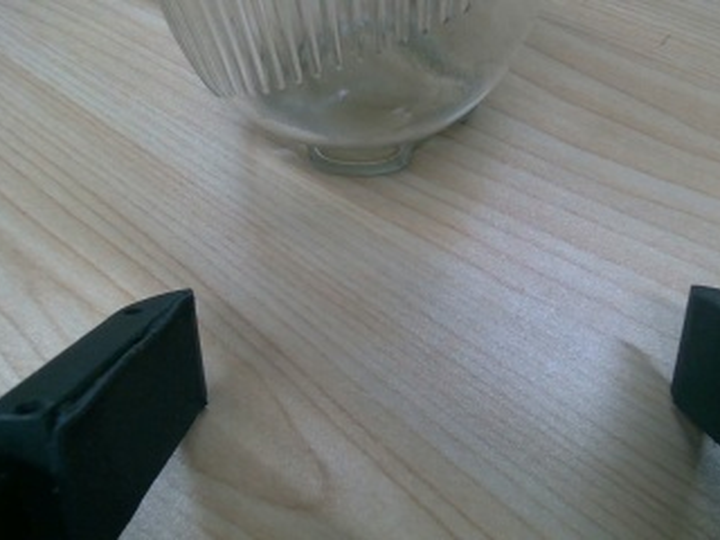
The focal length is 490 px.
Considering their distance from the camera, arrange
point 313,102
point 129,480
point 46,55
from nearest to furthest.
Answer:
point 129,480 < point 313,102 < point 46,55

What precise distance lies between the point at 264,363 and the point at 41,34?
127 millimetres

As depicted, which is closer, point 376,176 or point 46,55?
point 376,176

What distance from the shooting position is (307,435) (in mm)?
93

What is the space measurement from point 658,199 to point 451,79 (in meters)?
0.059

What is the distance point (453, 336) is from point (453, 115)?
0.048 metres

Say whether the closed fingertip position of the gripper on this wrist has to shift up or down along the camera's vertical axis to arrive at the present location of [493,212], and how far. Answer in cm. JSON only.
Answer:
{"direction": "up", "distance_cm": 2.0}

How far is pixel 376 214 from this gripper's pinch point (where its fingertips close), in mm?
23

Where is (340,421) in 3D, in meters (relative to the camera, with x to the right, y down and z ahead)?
(-0.003, 0.029, 0.094)

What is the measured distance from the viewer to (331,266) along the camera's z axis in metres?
0.109

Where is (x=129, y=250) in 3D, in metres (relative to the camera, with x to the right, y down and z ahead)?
(-0.052, -0.004, 0.114)

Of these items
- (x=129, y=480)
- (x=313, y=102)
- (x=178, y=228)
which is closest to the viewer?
(x=129, y=480)

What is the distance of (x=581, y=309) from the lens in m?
0.100

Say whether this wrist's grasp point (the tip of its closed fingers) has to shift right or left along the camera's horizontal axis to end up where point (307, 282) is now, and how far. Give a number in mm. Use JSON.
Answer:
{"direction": "left", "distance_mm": 27}

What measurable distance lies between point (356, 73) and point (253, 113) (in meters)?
0.025

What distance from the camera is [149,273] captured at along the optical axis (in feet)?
0.364

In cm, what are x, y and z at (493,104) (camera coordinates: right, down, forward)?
(3.6, -4.4, 12.8)

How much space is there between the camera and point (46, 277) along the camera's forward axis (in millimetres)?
112

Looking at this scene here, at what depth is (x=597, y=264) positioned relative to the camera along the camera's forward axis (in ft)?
0.345

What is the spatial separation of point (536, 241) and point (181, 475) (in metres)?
0.087

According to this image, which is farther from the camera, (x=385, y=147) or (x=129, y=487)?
(x=385, y=147)

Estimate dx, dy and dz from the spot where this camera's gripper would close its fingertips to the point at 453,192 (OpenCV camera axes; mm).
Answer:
(6, -25, 5)

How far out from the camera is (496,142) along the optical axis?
122 millimetres

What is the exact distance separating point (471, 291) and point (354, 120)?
4.3 cm

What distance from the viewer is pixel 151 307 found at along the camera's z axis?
0.076 meters

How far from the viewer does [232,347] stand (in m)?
0.102
